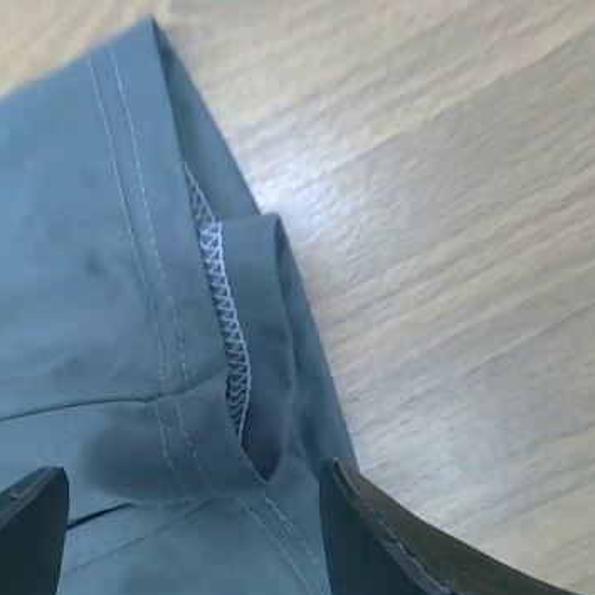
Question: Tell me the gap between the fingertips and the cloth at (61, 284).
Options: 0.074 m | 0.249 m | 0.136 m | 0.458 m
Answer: 0.074 m

